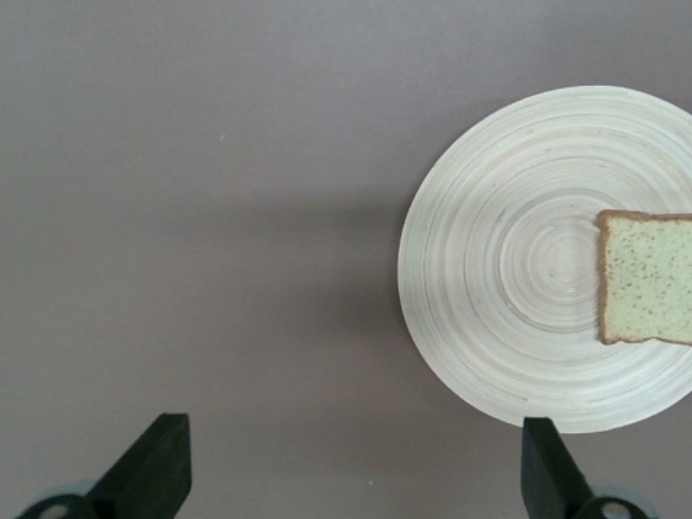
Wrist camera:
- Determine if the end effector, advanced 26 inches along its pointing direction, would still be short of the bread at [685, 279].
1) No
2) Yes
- 1
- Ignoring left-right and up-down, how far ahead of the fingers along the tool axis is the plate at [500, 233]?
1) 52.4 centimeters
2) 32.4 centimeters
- 2
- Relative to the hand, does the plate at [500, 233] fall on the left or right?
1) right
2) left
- 1
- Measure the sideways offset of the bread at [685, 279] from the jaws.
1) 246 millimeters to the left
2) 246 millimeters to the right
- 2
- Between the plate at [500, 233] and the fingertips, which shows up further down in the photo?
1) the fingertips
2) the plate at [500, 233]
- 1
